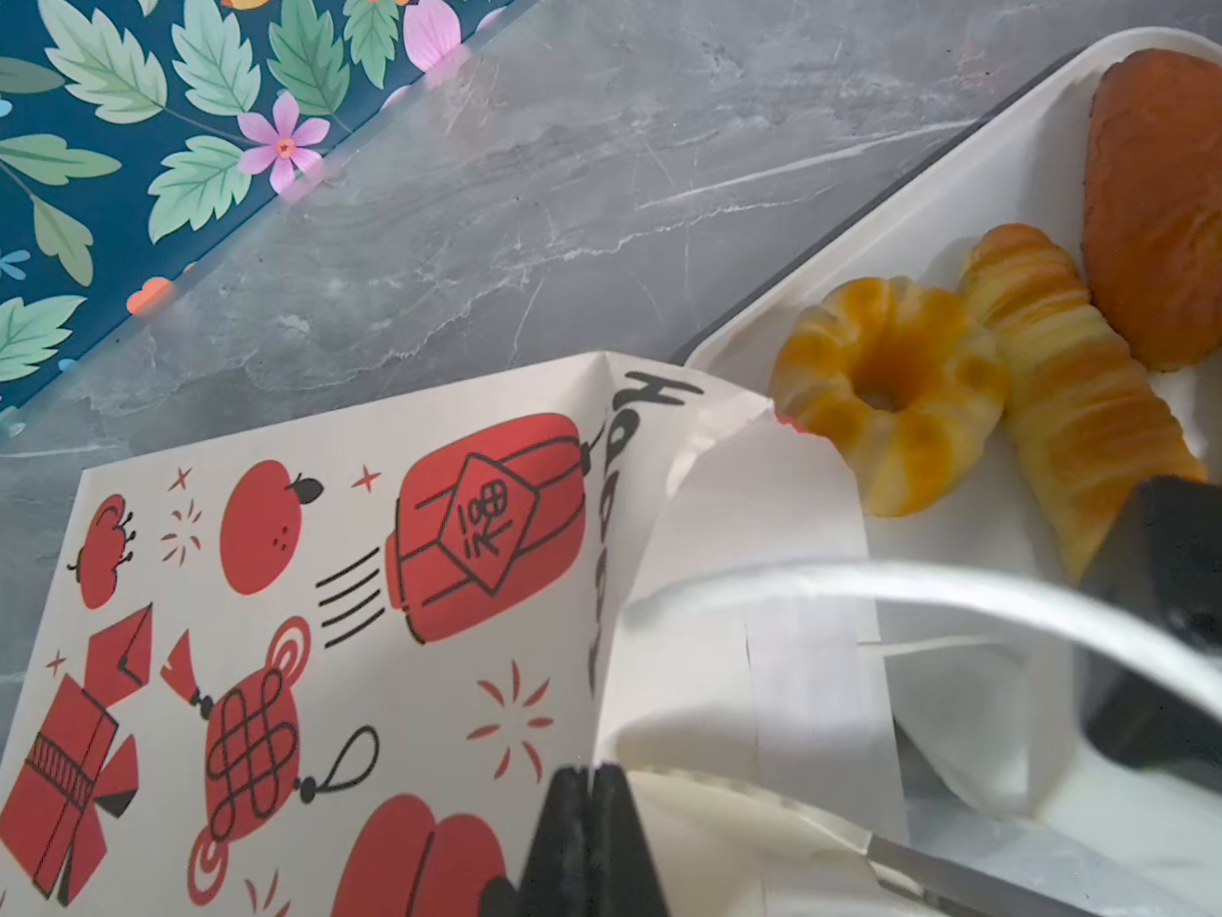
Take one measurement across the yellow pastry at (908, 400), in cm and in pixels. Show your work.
True size: about 8.2 cm
Endpoints: (822, 302), (969, 469)
Size in the image = sqrt((969 - 822)^2 + (469 - 302)^2) = 222 px
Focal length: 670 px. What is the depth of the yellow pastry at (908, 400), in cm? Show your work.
Distance from the camera = focal length * true size / size in the image = 670 * 8.2 / 222 = 24.7 cm
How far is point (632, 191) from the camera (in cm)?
37.8
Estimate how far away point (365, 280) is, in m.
0.40
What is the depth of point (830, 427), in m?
0.26
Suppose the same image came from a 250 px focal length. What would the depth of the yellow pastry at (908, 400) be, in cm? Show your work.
Distance from the camera = focal length * true size / size in the image = 250 * 8.2 / 222 = 9.2 cm
